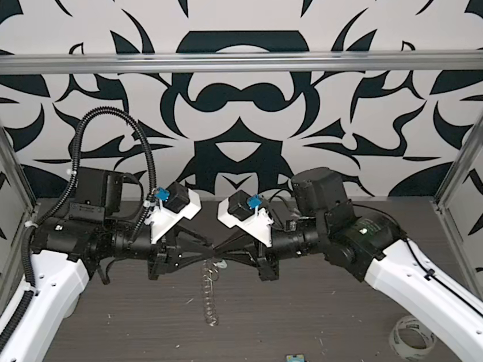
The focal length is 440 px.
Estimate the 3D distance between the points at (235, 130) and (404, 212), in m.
0.533
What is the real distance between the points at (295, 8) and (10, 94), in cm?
66.4
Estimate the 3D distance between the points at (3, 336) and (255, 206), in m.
0.348
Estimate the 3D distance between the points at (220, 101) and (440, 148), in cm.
59.1
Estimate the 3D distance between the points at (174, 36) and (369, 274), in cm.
66.6
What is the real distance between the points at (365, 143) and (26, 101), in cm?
84.8
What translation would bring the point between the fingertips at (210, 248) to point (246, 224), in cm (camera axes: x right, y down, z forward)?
5.2, -3.4, -8.2
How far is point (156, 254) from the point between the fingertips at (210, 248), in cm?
11.5
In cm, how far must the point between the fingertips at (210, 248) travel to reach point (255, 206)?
12.5
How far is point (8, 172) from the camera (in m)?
1.159
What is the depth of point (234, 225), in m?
0.618
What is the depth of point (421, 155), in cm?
117.0
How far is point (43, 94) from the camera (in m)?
1.015
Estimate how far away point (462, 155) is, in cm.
114.0
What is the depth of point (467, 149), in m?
1.122
